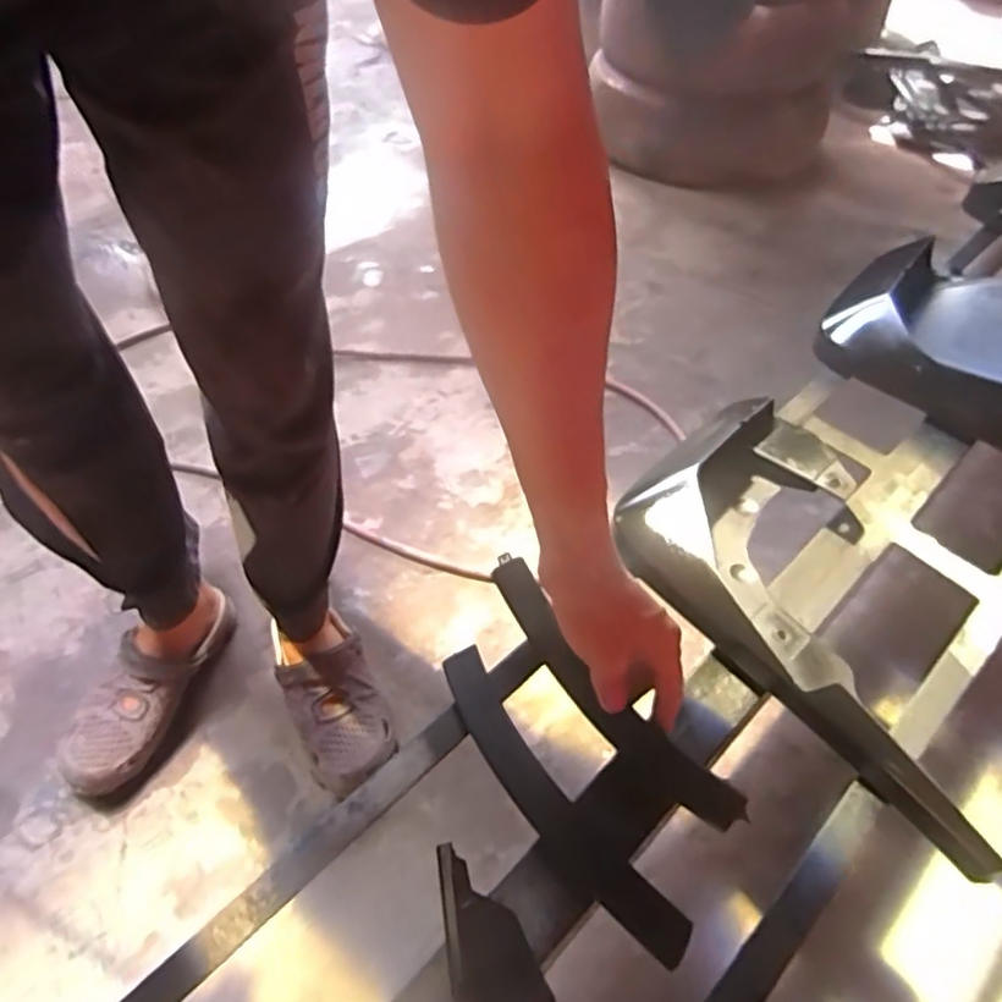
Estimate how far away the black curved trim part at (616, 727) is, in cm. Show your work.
Endpoints: (493, 572), (730, 826)
Actual size ≈ 25.4 cm
Size in the image = √((730 - 493)² + (826 - 572)²) = 347 px
Focal length ≈ 690 px
Distance = focal length · actual size / size in the image = 690 · 25.4 / 347 = 50.5 cm
